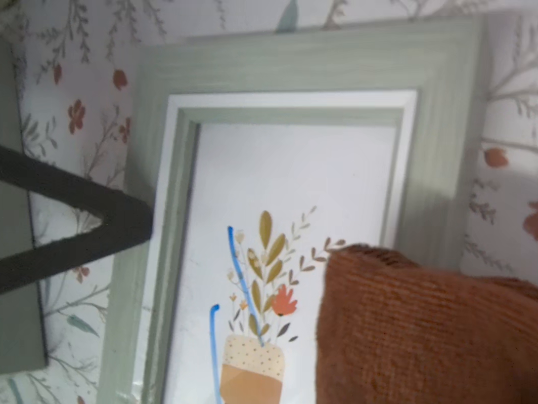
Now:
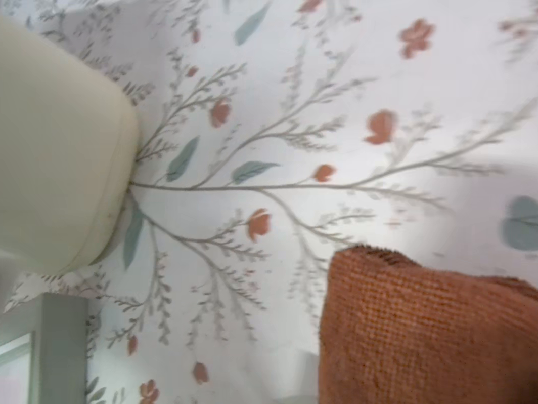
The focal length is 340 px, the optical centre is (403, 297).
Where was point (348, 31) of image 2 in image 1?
out of view
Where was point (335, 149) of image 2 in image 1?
out of view
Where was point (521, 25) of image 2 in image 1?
out of view
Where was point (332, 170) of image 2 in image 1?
out of view
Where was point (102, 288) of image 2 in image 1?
[25, 26]
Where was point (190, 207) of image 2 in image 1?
out of view
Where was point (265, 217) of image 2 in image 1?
out of view
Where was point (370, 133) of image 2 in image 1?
out of view
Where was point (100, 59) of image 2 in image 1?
out of view
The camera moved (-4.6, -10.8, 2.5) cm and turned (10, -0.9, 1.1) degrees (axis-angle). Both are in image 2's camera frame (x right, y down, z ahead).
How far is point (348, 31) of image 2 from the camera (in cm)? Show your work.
Match in image 1: out of view, so can't triangulate
Depth by eye ≈ 16.7 cm
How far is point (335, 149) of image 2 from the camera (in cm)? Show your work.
Match in image 1: out of view, so can't triangulate
Depth by eye ≈ 15.9 cm
